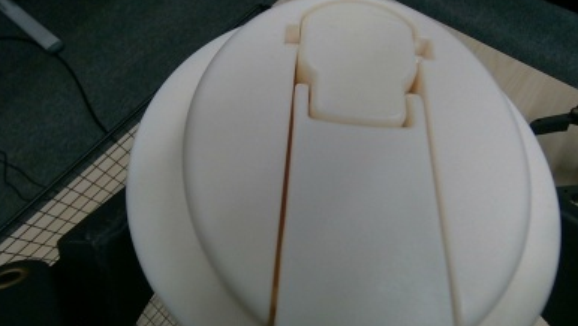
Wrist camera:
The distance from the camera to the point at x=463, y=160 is 6.0 cm.
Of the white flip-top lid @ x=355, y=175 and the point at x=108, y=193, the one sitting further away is the point at x=108, y=193.
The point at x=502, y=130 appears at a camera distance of 6.3 cm.
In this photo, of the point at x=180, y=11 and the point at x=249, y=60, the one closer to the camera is the point at x=249, y=60.
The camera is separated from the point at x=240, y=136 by 6.2 cm.
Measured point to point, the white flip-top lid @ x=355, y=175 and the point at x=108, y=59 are 159.5 cm apart.
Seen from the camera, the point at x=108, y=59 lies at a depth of 138.1 cm.
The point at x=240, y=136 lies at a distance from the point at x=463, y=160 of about 4.2 cm.
